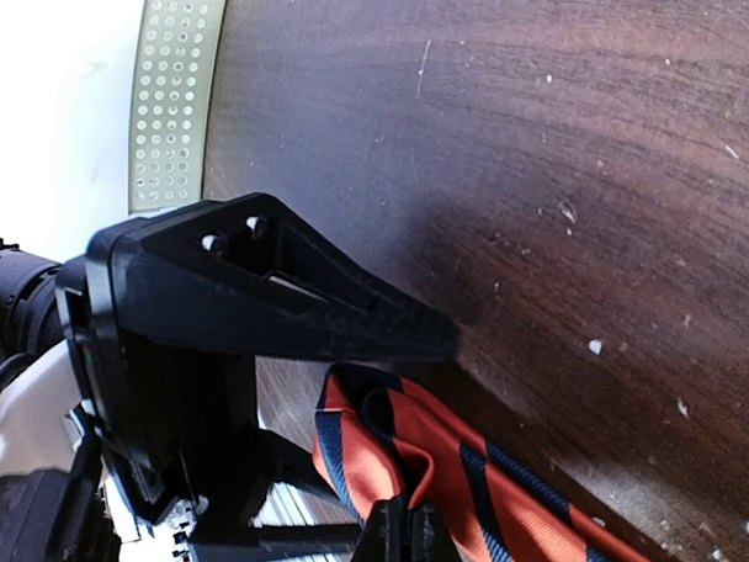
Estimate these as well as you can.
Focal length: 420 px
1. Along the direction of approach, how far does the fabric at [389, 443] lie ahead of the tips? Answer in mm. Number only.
16
